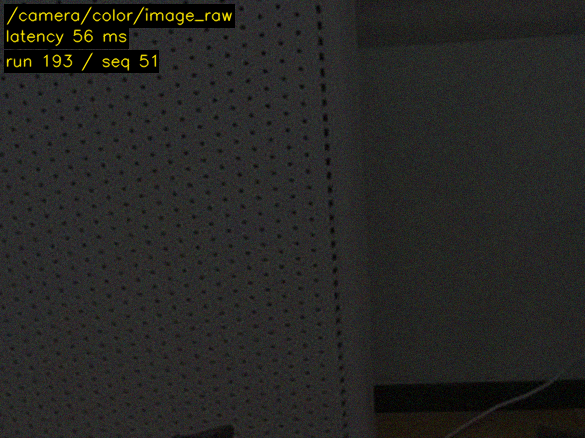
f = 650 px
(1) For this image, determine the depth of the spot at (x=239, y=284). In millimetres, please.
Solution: Roughly 681 millimetres.
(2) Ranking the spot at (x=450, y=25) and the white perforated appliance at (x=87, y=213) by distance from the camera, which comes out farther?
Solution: The spot at (x=450, y=25) is farther.
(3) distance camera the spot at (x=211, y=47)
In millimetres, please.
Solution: It's about 636 millimetres away.
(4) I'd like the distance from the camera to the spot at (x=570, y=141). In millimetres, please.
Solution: About 1099 millimetres.
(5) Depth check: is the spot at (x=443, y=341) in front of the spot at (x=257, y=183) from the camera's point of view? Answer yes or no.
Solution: No
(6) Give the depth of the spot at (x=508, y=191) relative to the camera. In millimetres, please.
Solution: 1132 millimetres or so.
